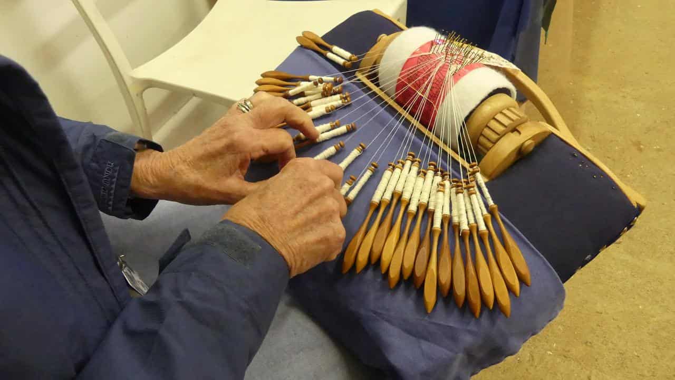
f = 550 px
camera-nearest of the wooden bobbin near (373, 230) and the surface at (198, 294): The surface at (198, 294)
viewer distance to the surface at (531, 192): 18.4 inches
camera depth of the wooden peg near (433, 263): 17.3 inches
the surface at (382, 303) depth (from camera): 17.4 inches
the surface at (302, 324) distance from lens: 19.0 inches
the wooden peg near (433, 263) / the surface at (198, 294) distance: 7.2 inches
